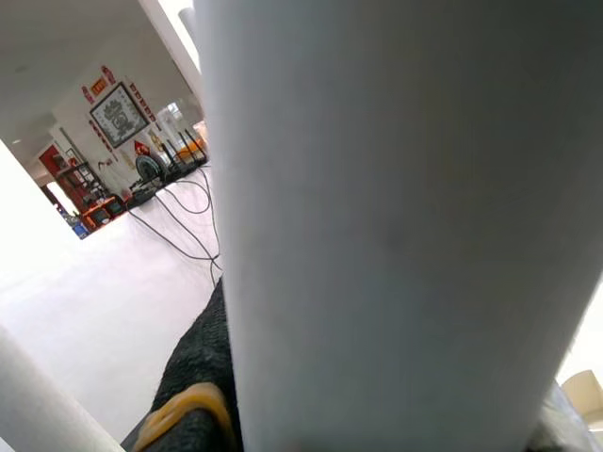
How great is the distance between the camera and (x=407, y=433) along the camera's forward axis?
0.06 meters

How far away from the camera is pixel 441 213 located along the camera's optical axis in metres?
0.05

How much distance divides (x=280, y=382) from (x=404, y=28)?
5.5cm

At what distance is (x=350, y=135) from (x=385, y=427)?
48 millimetres

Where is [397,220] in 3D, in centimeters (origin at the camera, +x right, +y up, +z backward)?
(1.3, 0.0, -4.9)

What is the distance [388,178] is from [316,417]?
4.2cm

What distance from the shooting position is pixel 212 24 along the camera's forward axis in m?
0.05

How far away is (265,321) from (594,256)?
0.05m

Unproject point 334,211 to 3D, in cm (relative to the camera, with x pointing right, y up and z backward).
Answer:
(0.4, 0.1, -5.1)

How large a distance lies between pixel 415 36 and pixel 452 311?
36mm

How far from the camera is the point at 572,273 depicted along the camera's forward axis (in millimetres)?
51

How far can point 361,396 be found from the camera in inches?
2.37

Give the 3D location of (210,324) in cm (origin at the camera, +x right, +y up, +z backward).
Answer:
(-1.8, -2.1, -7.6)

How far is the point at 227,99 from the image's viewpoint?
54 millimetres

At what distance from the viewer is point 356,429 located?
63 millimetres

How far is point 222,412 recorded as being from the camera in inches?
2.49

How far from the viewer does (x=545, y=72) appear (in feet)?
0.14

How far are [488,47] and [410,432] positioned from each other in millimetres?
58
